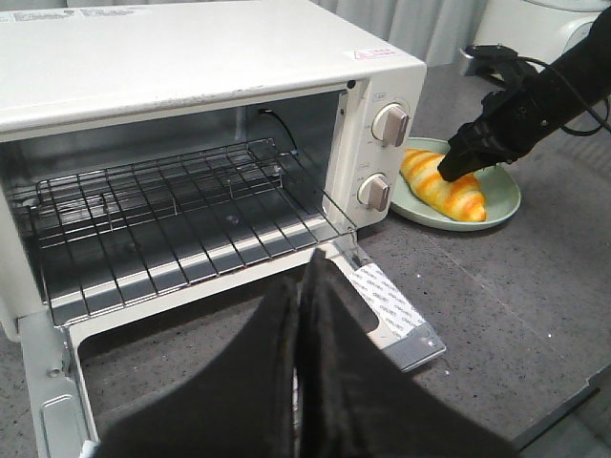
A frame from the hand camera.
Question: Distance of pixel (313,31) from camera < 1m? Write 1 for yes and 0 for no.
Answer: 1

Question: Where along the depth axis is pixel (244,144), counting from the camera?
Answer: 57.2cm

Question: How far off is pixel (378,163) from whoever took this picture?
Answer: 44.9cm

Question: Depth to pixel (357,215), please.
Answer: 47.9cm

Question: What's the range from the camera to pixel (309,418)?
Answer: 8.3cm

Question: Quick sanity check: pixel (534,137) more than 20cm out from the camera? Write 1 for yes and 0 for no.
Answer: 1

